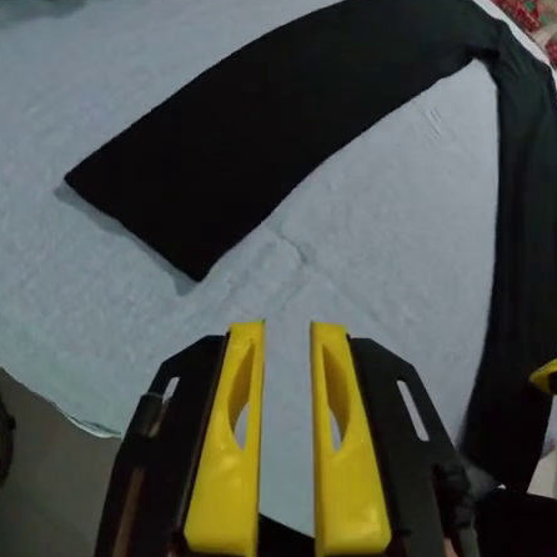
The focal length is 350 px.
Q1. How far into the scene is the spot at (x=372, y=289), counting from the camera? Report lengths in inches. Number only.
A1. 20.5

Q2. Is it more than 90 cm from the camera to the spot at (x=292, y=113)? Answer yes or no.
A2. no

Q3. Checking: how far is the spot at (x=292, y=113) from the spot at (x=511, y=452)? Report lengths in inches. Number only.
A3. 28.5

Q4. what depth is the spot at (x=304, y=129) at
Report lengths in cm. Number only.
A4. 56.5

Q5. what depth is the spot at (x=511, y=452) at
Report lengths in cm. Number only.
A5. 51.7

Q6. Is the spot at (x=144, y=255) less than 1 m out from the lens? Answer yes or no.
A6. yes

